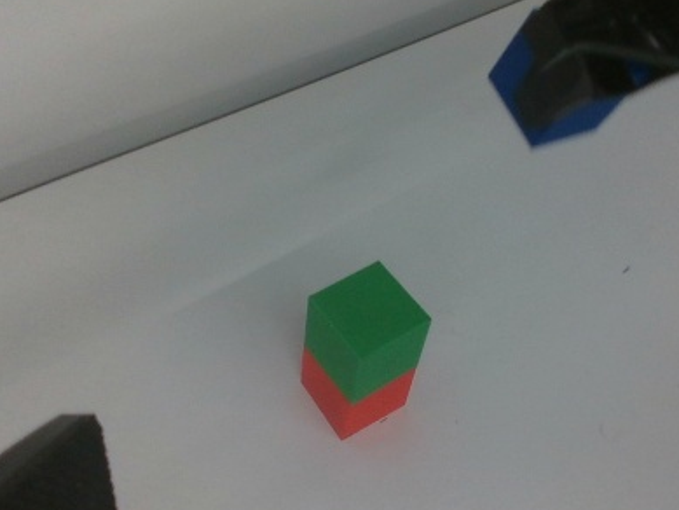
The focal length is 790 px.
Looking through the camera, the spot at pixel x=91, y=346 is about 51cm away.
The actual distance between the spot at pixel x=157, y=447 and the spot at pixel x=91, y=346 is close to 9cm.
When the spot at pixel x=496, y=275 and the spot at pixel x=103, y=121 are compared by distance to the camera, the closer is the spot at pixel x=496, y=275.
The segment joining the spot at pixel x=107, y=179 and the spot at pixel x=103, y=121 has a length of 8cm.
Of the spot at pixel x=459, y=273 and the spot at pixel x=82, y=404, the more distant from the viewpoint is the spot at pixel x=459, y=273.
